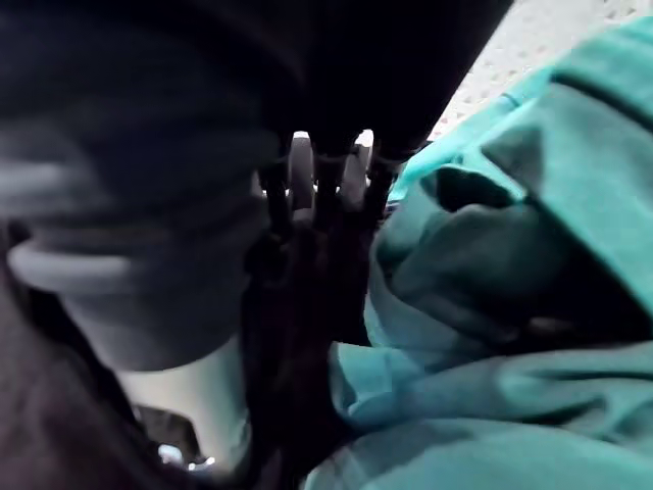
How far from the surface at (x=51, y=246) is the surface at (x=176, y=406) (centimetres)?
Answer:
Approximately 4.4 cm
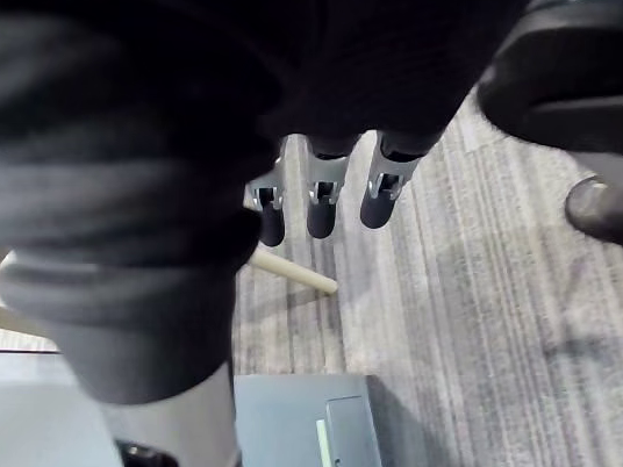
How far from the surface at (x=577, y=150) is the surface at (x=112, y=94) (centimetres)?
Answer:
Approximately 16.6 cm
